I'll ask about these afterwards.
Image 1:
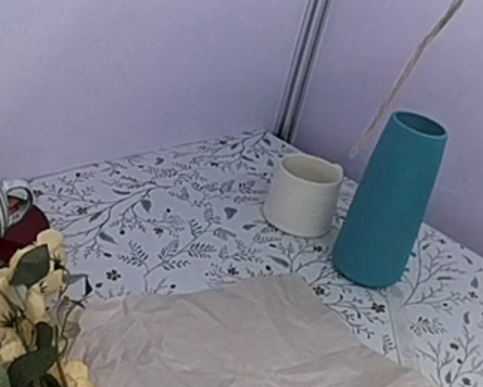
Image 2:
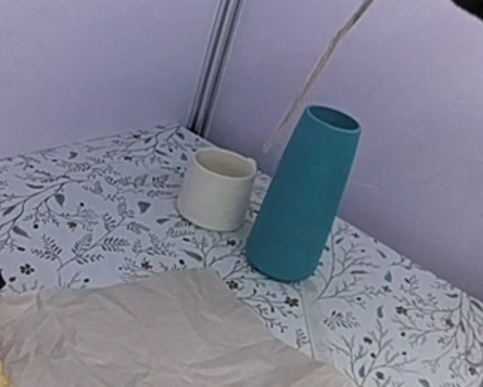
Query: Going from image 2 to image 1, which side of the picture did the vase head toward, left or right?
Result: Right.
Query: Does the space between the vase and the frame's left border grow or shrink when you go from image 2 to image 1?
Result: Grow.
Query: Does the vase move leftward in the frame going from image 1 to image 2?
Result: Yes.
